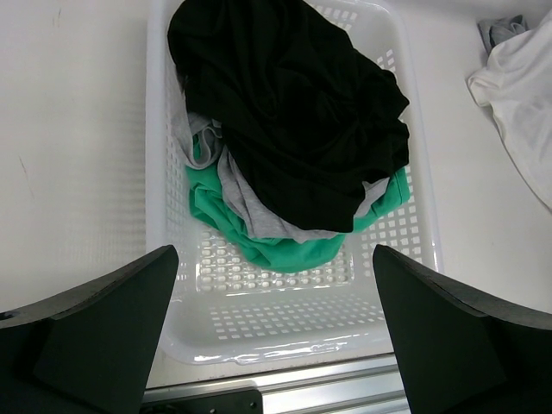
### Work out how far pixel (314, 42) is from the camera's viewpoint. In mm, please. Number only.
288

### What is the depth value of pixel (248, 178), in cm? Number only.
28.5

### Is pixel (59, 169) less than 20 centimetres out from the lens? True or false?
False.

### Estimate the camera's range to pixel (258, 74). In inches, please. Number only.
10.9

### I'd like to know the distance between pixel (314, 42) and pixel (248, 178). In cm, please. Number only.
12.9

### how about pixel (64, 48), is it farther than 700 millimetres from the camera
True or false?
False.

